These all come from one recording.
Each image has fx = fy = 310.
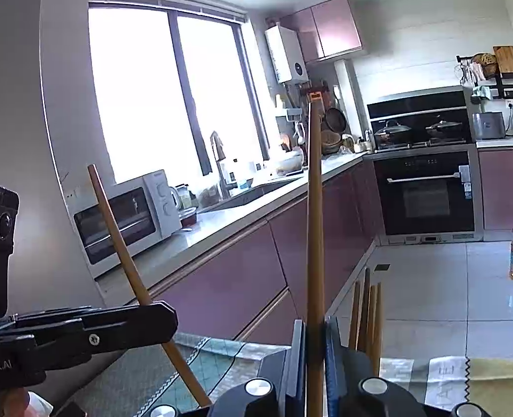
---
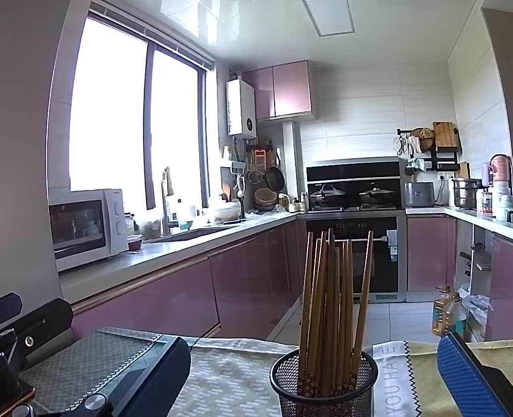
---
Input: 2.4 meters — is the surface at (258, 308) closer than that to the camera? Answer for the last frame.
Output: yes
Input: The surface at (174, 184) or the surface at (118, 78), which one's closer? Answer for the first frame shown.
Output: The surface at (118, 78) is in front.
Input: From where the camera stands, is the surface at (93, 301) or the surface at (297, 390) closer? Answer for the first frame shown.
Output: I'd say the surface at (297, 390).
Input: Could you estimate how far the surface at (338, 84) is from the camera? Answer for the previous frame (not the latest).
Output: The surface at (338, 84) sits about 2.75 meters away.
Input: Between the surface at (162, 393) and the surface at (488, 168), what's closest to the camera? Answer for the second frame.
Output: Looks like the surface at (162, 393).
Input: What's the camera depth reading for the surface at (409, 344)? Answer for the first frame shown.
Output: Looks like 1.25 meters.
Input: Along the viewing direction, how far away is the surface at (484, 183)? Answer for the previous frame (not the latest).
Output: It's about 1.79 meters away.
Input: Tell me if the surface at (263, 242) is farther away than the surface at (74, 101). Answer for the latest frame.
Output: yes
